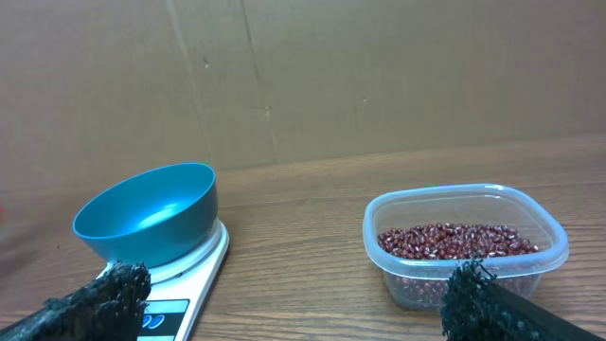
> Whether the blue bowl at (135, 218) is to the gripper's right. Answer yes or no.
no
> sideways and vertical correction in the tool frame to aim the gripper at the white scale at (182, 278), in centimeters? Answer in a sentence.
The gripper should go 13.5 cm to the left and 18.5 cm down.
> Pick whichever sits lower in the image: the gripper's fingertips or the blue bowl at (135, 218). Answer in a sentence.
In the image, the gripper's fingertips appear lower than the blue bowl at (135, 218).
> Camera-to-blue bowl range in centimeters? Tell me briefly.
Around 43.0 cm.
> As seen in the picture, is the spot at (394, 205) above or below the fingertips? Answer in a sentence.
In the picture, the spot at (394, 205) is above the fingertips.
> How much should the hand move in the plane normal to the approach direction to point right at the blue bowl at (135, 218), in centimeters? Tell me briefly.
It's 23.4 cm to the left and 17.0 cm down.
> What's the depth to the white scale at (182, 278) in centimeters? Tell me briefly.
Approximately 34.6 cm.
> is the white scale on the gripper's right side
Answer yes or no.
no
